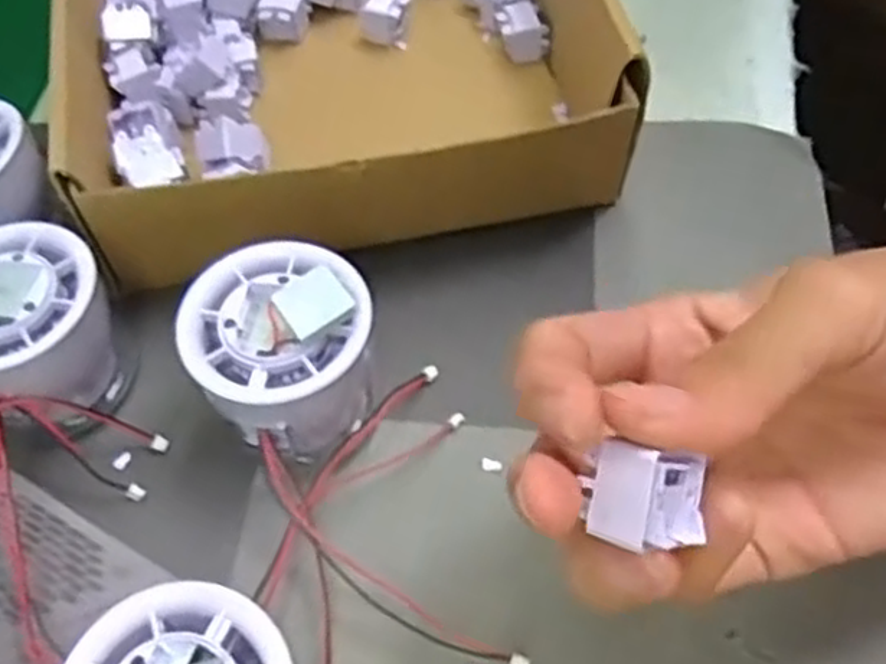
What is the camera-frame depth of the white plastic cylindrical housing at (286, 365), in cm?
30.3
